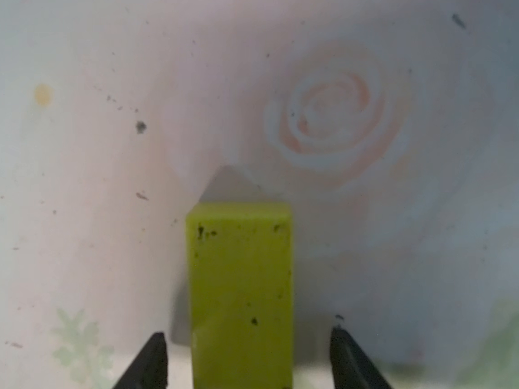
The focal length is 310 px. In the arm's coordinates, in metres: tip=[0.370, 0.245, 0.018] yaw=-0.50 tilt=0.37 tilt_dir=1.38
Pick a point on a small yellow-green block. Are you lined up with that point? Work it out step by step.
Small yellow-green block: at (240, 264)
Spot straight below the gripper: (239, 339)
Error right in the picture ≈ 0.001 m
Error up in the picture ≈ 0.027 m
Picture right, in the arm's axes = (cos(yaw), sin(yaw)) = (cos(-0.50), sin(-0.50)) = (0.878, -0.479)
Picture up, in the arm's axes = (-sin(yaw), cos(yaw)) = (0.479, 0.878)
Move = error right · picture right + error up · picture up = 0.001 · (0.878, -0.479) + 0.027 · (0.479, 0.878) = (0.014, 0.023) m
Goal = tip + move = (0.370, 0.245) + (0.014, 0.023) = (0.384, 0.268) m
Length of the move = √(0.014² + 0.023²) = 0.027 m
Lined up (within 0.02 m)? 0.027 ≥ 0.02, so no
